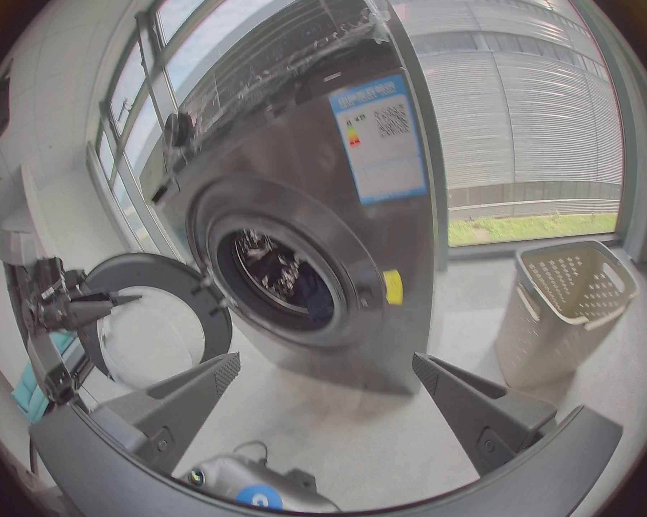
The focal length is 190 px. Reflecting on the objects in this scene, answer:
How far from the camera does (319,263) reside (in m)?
0.272

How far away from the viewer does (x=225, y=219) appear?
0.297 meters

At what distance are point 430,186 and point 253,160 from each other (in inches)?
7.88

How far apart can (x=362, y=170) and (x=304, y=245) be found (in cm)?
13.3

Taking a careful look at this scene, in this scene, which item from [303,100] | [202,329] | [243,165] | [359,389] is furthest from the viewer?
[359,389]

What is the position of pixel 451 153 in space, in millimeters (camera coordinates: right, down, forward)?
(555, -459, 644)

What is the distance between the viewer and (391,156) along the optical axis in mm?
153

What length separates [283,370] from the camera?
2.247 ft

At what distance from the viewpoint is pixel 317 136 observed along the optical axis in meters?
0.164

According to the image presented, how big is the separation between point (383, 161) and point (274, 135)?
11.8 centimetres

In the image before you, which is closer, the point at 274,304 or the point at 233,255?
the point at 233,255

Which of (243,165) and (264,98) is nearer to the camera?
(264,98)

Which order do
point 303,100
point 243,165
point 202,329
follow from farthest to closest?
point 202,329, point 243,165, point 303,100

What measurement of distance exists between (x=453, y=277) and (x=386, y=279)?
0.795m

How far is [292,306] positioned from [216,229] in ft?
0.963

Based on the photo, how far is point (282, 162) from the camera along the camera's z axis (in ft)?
0.637

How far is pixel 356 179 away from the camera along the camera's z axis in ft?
0.582

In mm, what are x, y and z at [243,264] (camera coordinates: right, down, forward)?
(-214, 14, 473)

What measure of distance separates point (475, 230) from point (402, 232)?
93.5 cm

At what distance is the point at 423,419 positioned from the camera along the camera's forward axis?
38.3cm

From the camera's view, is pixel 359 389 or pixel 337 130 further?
pixel 359 389

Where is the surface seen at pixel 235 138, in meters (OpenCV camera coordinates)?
(-0.106, -0.146, 0.189)

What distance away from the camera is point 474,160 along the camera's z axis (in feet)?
2.036
